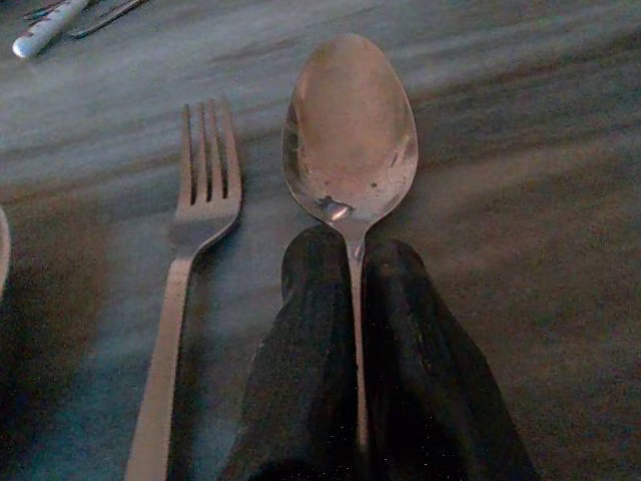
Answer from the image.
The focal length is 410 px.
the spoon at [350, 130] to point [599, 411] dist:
3 inches
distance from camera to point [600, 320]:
3 inches
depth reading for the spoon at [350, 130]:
5 inches
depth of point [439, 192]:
5 inches
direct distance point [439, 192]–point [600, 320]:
2 inches
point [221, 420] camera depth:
3 inches
